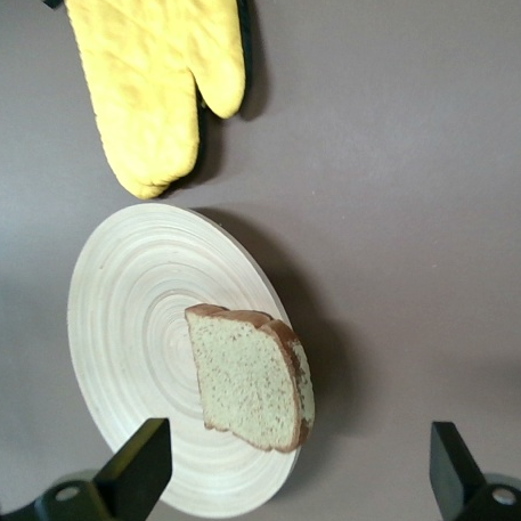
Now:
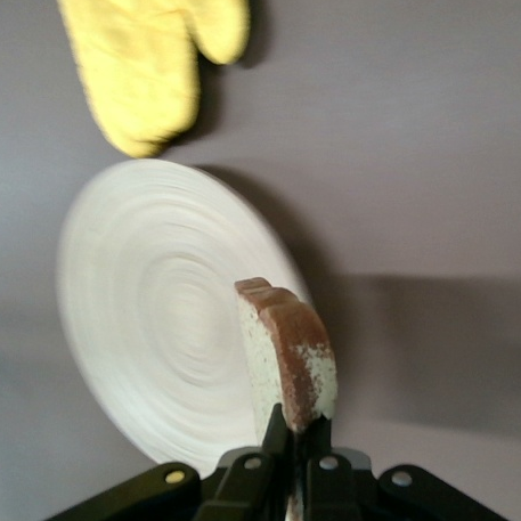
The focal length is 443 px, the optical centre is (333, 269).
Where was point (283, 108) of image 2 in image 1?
[277, 158]
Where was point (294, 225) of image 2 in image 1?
[286, 266]
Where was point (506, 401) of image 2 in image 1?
[486, 443]
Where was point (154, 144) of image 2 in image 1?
[160, 187]
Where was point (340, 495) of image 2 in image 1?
on the gripper
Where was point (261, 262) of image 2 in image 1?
[252, 300]
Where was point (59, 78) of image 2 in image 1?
[78, 125]
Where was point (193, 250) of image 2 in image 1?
[191, 287]
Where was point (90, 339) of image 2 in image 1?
[92, 370]
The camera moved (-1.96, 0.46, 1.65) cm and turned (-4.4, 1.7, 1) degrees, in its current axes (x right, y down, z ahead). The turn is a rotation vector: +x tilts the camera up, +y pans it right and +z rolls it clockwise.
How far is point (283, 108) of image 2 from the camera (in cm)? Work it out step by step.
In image 1: (277, 158)
Lens distortion: small
Without the rotation = (277, 158) rotated by (4.4, -1.7, -1) degrees = (260, 122)
Shift in x = 260 - 283 = -23 px
Pixels from centre = 260 - 333 = -73 px
Depth = (focal length * move right - pixels from centre * move ahead) / shift = (443 * (-1.96) - (-73) * 1.65) / (-23) = (-868.28 - (-120.45)) / (-23) = -747.83 / (-23) = 32.5 cm
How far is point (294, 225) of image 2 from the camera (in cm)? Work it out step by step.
In image 1: (286, 266)
Lens distortion: small
Without the rotation = (286, 266) rotated by (4.4, -1.7, -1) degrees = (272, 233)
Shift in x = 272 - 294 = -22 px
Pixels from centre = 272 - 333 = -61 px
Depth = (focal length * move right - pixels from centre * move ahead) / shift = (443 * (-1.96) - (-61) * 1.65) / (-22) = (-868.28 - (-100.65)) / (-22) = -767.63 / (-22) = 34.9 cm
